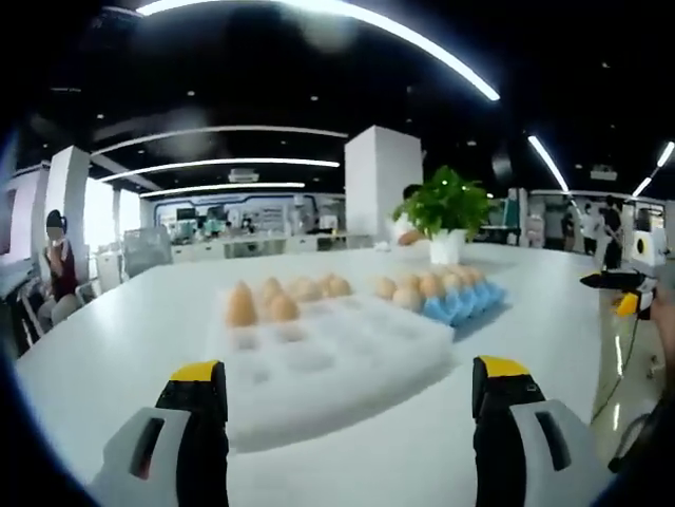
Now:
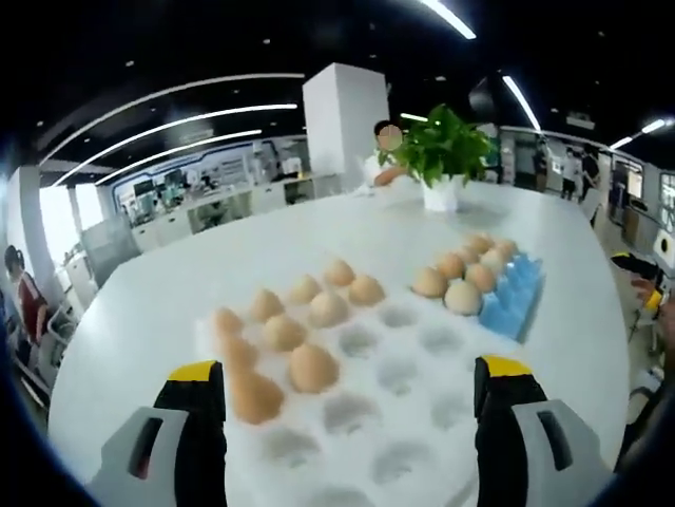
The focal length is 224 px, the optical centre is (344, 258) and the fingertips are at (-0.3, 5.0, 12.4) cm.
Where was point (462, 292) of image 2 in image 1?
[408, 294]
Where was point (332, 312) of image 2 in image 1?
[310, 294]
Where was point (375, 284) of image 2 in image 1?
[346, 284]
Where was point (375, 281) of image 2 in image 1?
[347, 283]
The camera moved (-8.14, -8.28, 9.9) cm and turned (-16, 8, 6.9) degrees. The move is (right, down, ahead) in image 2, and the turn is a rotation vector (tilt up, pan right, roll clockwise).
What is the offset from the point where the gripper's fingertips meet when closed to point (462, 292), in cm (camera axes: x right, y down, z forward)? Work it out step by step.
Match in image 1: (408, 294)
Lens distortion: too large to triangulate
Depth by eye ~ 21.2 cm
Right of the camera ~ 12.4 cm
Down from the camera ~ 3.6 cm
Offset = (right, down, depth) - fingertips = (12.4, 3.6, 21.2) - (-0.3, 5.0, 12.4) = (12.7, -1.4, 8.8) cm
Would closing now pinch that exact spot? no
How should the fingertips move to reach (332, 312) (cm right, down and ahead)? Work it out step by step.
Match in image 1: (310, 294)
Lens distortion: small
With the camera's turn undone = (310, 294) rotated by (16, -8, -6.9) degrees = (278, 237)
Parallax in y = 237 - 312 = -75 px
Pixels from centre = 237 - 258 = -21 px
Depth = (focal length * move down - pixels from centre * move ahead) / parallax = (224 * (-8.28) - (-21) * 9.9) / (-75) = (-1854.72 - (-207.9)) / (-75) = -1646.82 / (-75) = 22.0 cm
Right of the camera = (x - centre x) * depth / focal length = (332 - 344) * 22.0 / 224 = -1.2 cm
Down from the camera = (y - centre y) * depth / focal length = (312 - 258) * 22.0 / 224 = 5.3 cm
Offset = (right, down, depth) - fingertips = (-1.2, 5.3, 22.0) - (-0.3, 5.0, 12.4) = (-0.9, 0.3, 9.6) cm
Would closing now pinch that exact spot? no
